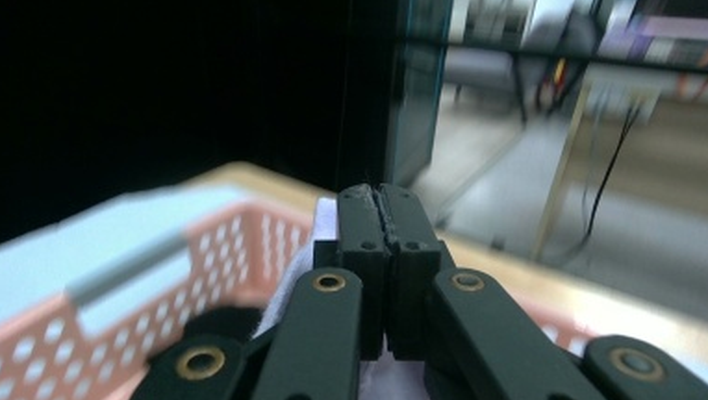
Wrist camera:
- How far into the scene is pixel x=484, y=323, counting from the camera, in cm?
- 6.1 cm
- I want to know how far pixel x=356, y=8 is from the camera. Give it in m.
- 1.260 m
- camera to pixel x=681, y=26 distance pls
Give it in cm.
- 129.9 cm
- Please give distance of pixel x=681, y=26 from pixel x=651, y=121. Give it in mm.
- 366 mm
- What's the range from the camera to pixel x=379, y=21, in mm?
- 1285 mm
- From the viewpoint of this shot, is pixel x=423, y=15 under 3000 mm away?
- Yes
